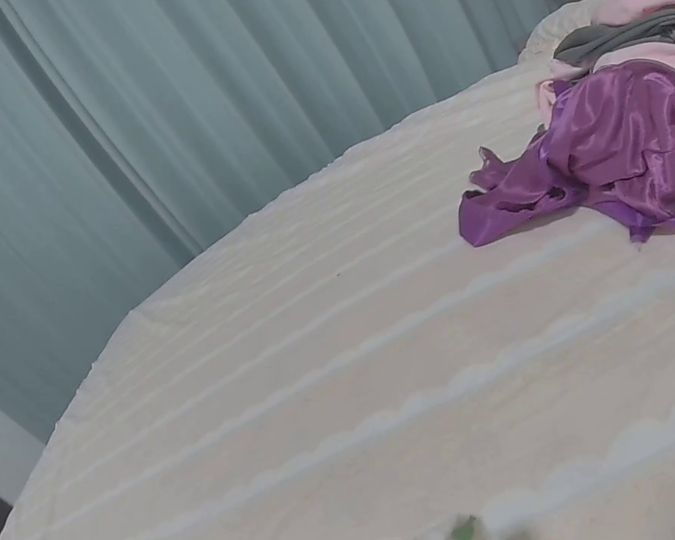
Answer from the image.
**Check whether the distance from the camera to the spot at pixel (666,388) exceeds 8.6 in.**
No

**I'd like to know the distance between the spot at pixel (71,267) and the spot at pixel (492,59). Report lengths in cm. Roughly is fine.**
176 cm

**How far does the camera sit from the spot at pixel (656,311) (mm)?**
150 mm

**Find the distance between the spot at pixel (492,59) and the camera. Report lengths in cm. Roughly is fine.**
132 cm

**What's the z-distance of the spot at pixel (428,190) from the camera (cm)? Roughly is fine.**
47 cm

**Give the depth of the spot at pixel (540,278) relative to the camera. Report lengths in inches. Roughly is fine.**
9 in

